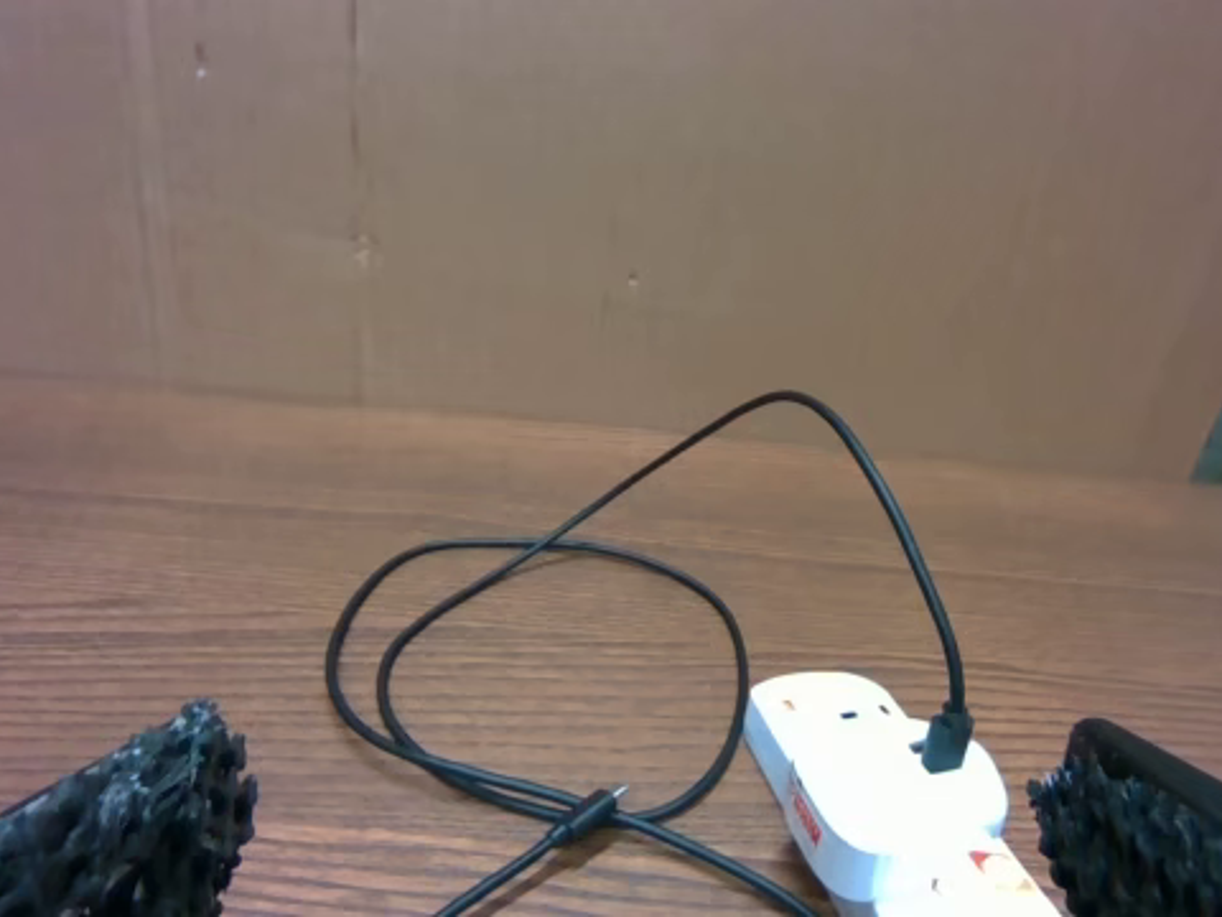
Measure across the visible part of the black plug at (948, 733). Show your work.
Physical size: about 2.2 cm
Edge pixels: (938, 772), (956, 709)
Apparent size = sqrt((956 - 938)^2 + (772 - 709)^2) = 66 px
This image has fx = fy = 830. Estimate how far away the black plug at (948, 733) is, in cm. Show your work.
Depth = focal length * physical size / apparent size = 830 * 2.2 / 66 = 27.7 cm
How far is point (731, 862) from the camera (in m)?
0.29
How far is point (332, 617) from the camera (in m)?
0.39
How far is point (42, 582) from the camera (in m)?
0.39
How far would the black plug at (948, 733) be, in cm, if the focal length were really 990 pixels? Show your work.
Depth = focal length * physical size / apparent size = 990 * 2.2 / 66 = 33.0 cm
